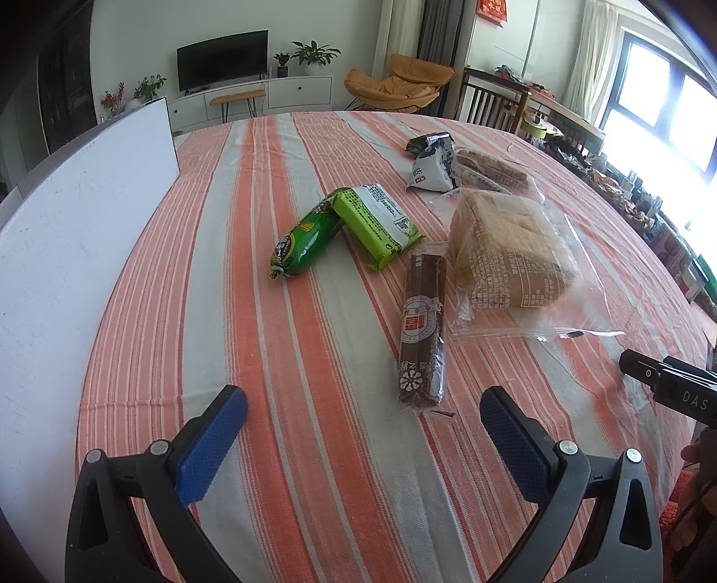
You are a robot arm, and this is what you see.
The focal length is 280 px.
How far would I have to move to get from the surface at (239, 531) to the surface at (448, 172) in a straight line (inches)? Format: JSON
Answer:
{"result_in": 11.7}
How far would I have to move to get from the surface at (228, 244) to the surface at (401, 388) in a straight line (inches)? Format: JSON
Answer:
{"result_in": 5.7}
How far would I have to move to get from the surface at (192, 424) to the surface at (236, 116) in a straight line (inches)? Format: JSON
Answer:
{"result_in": 106.3}
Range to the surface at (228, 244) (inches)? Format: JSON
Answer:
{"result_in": 6.7}
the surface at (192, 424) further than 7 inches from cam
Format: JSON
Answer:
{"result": false}
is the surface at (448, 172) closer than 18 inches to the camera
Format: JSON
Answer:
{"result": true}
